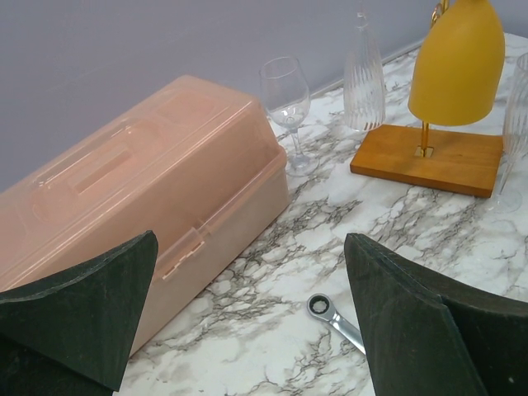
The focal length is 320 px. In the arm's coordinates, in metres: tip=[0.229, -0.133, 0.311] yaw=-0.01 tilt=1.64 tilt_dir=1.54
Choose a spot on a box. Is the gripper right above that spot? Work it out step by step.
Box: at (140, 189)
Spot straight below the gripper: below the image
Offset right in the image ≈ -0.160 m
Offset up in the image ≈ 0.169 m
Image right, in the arm's axes = (cos(yaw), sin(yaw)) = (cos(-0.01), sin(-0.01)) = (1.000, -0.010)
Image up, in the arm's axes = (-sin(yaw), cos(yaw)) = (0.010, 1.000)
Move = offset right × image right + offset up × image up = -0.160 × (1.000, -0.010) + 0.169 × (0.010, 1.000) = (-0.158, 0.171) m
New position = tip + move = (0.229, -0.133) + (-0.158, 0.171) = (0.071, 0.038) m
Length of the move = √((-0.158)² + 0.171²) = 0.233 m
Lined up (within 0.02 m)? 0.233 ≥ 0.02, so no
